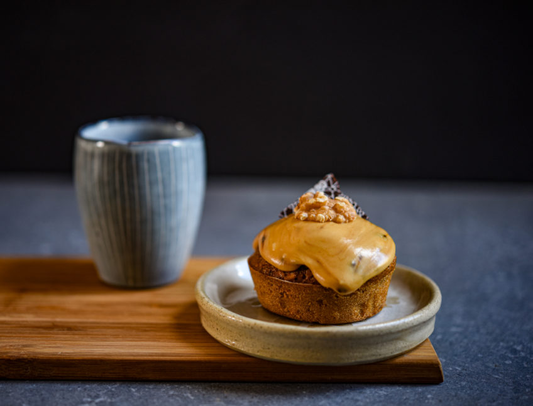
farther object (the ceramic mug at (139, 196) | the cake at (322, 260)) ... the ceramic mug
farther object (the surface at (491, 338) | the speckled ceramic plate at (308, 338)) ... the surface at (491, 338)
farther object (the baked crust at (316, 295) | the surface at (122, 131)) ... the surface at (122, 131)
the surface at (328, 276) observed depth ... 44 cm
distance camera to the walnut half at (324, 208) ... 46 cm
depth to the surface at (312, 217) ... 46 cm
